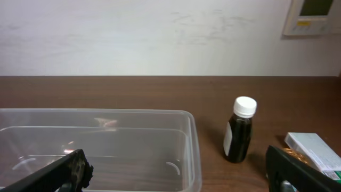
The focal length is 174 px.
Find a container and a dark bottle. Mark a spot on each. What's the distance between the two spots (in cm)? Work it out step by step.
Container: at (106, 113), depth ~ 26.5 cm
Dark bottle: at (240, 131), depth ~ 26.7 cm
Difference in the image plane ~ 20.8 cm
Depth difference = 26.7 - 26.5 = 0.2 cm
Distance = sqrt(difference in the image plane**2 + depth difference**2) = sqrt(20.8**2 + 0.2**2) = 20.8 cm
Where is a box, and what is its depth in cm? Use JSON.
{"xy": [314, 149], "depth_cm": 28.4}
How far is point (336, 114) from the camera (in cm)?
42.3
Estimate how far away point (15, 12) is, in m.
0.551
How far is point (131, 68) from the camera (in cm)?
63.5
